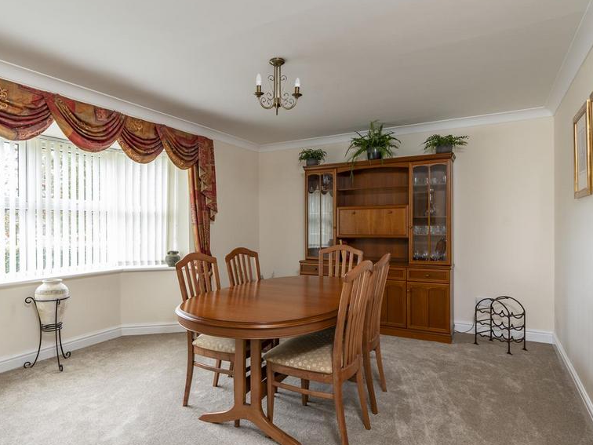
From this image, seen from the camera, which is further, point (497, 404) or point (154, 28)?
point (497, 404)

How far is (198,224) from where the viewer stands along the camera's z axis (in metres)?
4.67

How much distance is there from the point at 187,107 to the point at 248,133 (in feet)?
4.04

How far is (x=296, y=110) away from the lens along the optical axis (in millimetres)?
4174

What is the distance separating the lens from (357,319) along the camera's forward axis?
2364 millimetres

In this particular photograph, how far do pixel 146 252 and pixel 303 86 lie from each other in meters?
2.72

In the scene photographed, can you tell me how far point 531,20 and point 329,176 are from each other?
300 centimetres

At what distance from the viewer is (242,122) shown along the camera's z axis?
467cm

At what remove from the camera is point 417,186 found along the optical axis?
4.65m

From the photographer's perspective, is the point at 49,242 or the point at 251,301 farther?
the point at 49,242

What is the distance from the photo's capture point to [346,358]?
2.33 metres

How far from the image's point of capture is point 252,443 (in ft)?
7.61

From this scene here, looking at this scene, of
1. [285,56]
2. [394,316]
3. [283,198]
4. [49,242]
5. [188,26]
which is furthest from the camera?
[283,198]

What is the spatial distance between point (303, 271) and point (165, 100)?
268 centimetres

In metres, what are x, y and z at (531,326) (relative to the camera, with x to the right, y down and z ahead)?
(2.55, 1.13, 4.45)

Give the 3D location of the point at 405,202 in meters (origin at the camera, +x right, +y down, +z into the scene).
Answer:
(1.35, -0.26, 4.92)

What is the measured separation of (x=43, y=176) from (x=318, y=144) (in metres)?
3.46

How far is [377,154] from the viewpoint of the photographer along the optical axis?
4724mm

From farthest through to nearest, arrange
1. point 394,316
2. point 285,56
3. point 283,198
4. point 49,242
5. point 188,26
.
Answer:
point 283,198 → point 394,316 → point 49,242 → point 285,56 → point 188,26

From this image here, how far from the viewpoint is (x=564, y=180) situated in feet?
12.2

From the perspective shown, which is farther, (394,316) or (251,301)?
(394,316)

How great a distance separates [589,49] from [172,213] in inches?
165

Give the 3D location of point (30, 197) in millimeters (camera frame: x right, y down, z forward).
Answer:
(-2585, -245, 3616)
